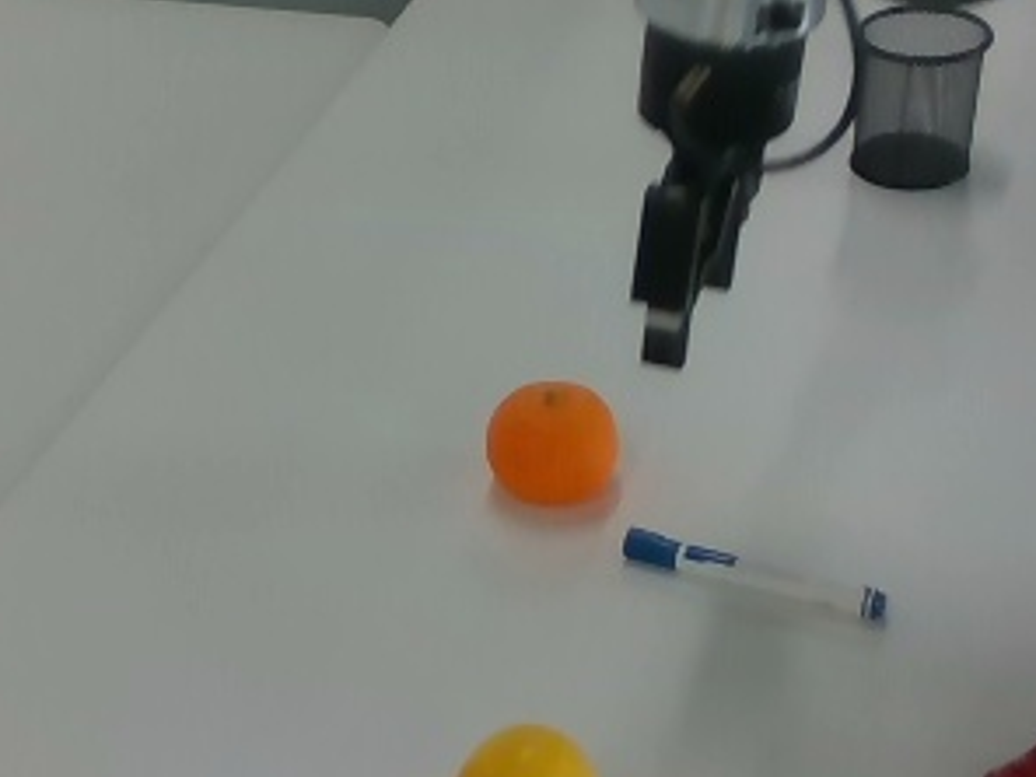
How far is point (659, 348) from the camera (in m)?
1.029
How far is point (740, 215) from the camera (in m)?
1.081
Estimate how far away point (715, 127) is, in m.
0.980
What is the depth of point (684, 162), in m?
0.994
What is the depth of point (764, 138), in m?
0.987
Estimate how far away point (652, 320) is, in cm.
102.3
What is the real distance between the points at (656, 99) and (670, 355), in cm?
12.3
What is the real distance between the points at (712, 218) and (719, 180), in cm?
1.9
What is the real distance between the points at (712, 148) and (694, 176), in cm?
1.7
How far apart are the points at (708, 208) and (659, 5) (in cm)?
10.0
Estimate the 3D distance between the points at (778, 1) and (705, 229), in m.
0.121
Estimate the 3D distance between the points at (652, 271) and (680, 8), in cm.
12.8
